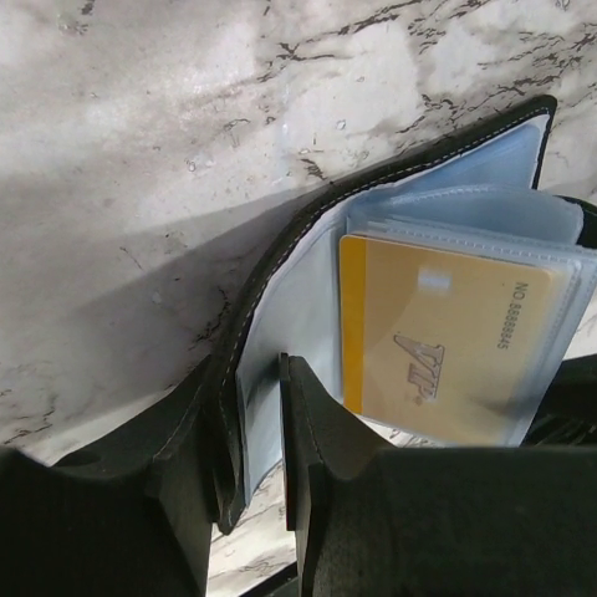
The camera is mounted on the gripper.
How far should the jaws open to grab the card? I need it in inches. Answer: 2.3 inches
